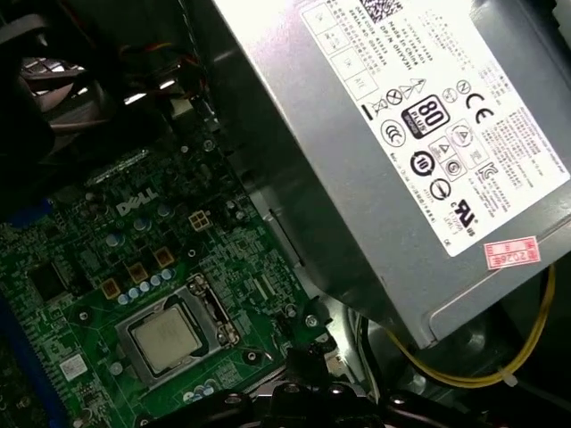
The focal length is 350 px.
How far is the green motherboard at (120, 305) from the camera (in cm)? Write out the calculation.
True size ~ 15.8 cm
Endpoints: (35, 350), (267, 229)
Apparent size = sqrt((267 - 35)**2 + (350 - 229)**2) = 262 px
Depth = focal length * true size / apparent size = 350 * 15.8 / 262 = 21.1 cm
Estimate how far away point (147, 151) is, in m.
0.228
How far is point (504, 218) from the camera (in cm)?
9.4
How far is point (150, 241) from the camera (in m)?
0.222
